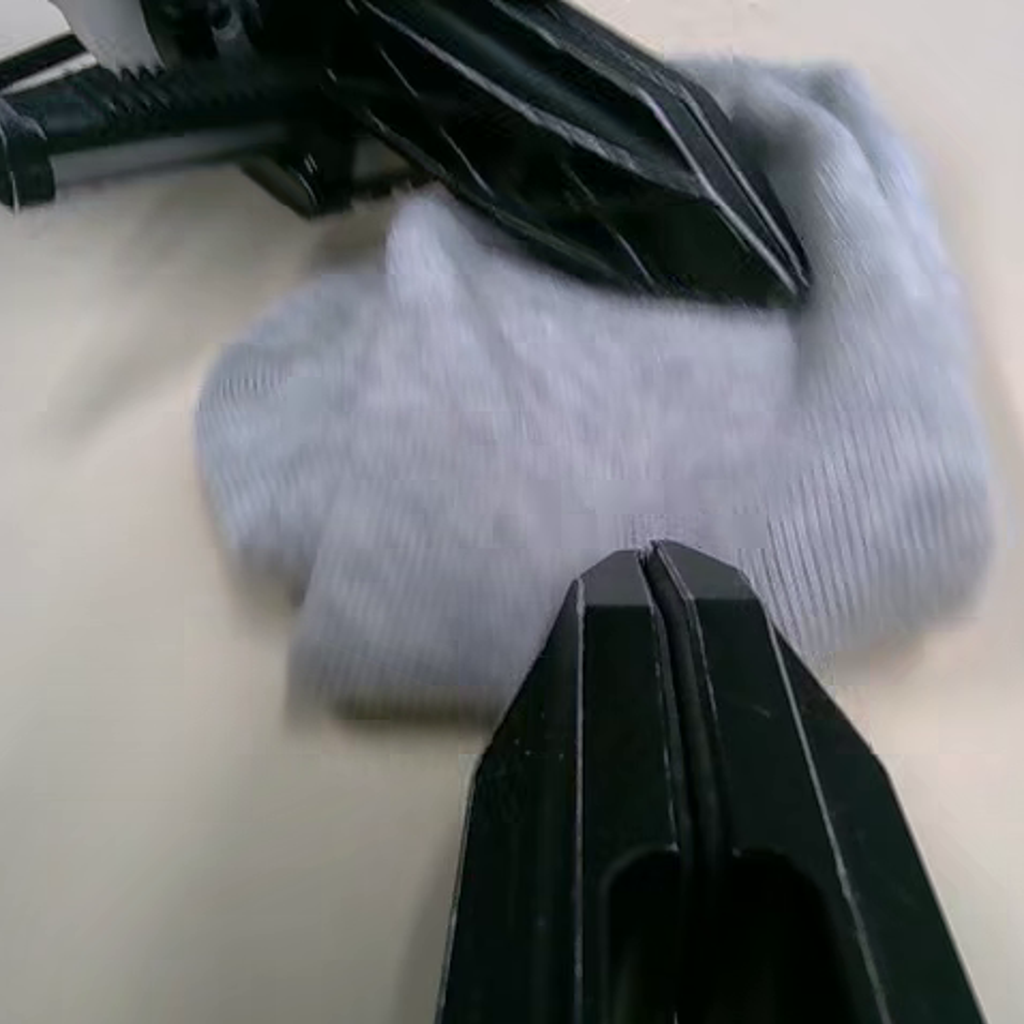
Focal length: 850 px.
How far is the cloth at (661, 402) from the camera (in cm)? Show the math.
True size ≈ 10.4 cm
Opposite edges: (243, 560), (959, 290)
Size in the image = √((959 − 243)² + (560 − 290)²) = 765 px
Depth = focal length × true size / size in the image = 850 × 10.4 / 765 = 11.6 cm
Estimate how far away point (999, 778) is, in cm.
9.5
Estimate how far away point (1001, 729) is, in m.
0.10
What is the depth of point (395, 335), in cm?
11.2
